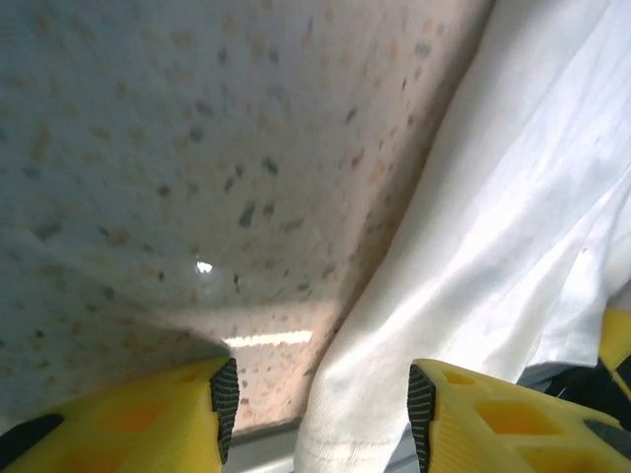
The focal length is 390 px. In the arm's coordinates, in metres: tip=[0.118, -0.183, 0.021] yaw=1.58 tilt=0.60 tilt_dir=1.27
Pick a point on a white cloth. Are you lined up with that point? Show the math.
White cloth: pixel (513, 197)
Going straight down, the gripper lands at: (296, 343)
Error right in the picture ≈ 0.068 m
Error up in the picture ≈ 0.025 m
Picture right, in the arm's axes = (cos(yaw), sin(yaw)) = (cos(1.58), sin(1.58)) = (-0.009, 1.000)
Picture up, in the arm's axes = (-sin(yaw), cos(yaw)) = (-1.000, -0.009)
Move = error right * picture right + error up * picture up = 0.068 * (-0.009, 1.000) + 0.025 * (-1.000, -0.009) = (-0.026, 0.068) m
New position = tip + move = (0.118, -0.183) + (-0.026, 0.068) = (0.092, -0.115) m
Length of the move = sqrt((-0.026)^2 + 0.068^2) = 0.073 m
Lined up (within 0.02 m)? 0.073 >= 0.02, so no
